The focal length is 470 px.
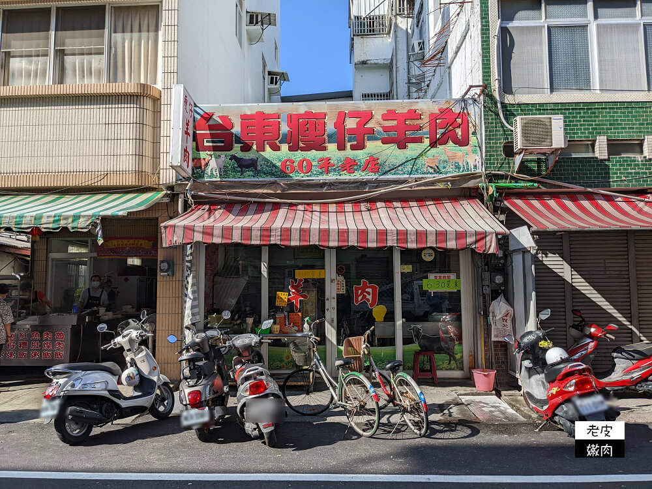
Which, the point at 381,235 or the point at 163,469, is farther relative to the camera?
the point at 381,235

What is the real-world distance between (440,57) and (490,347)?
862 cm

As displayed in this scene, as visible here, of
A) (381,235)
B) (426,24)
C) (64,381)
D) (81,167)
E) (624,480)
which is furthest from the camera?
(426,24)

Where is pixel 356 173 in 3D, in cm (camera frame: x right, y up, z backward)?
(57, 132, -863)

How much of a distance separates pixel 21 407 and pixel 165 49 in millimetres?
6719

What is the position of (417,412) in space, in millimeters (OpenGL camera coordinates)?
(1132, -2074, -5770)

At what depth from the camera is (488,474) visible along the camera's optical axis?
4.58 m

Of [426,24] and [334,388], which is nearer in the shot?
[334,388]

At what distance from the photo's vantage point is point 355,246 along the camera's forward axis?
746 centimetres

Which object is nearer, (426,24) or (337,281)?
(337,281)

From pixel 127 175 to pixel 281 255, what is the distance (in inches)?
125

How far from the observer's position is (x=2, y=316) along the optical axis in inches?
311

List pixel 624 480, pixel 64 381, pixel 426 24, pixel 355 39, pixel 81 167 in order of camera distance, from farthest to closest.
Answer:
pixel 355 39 → pixel 426 24 → pixel 81 167 → pixel 64 381 → pixel 624 480

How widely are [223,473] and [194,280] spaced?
13.8 feet

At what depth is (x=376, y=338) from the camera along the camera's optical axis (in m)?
8.78

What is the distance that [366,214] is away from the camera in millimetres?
8141

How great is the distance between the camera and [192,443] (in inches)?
223

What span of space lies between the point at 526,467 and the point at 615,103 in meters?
7.03

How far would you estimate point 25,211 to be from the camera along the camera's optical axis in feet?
25.3

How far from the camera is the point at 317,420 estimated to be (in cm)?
656

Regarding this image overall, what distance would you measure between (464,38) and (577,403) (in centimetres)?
821

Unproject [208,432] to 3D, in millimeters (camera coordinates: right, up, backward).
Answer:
(-1448, -2327, -5777)

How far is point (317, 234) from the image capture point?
7.36 metres
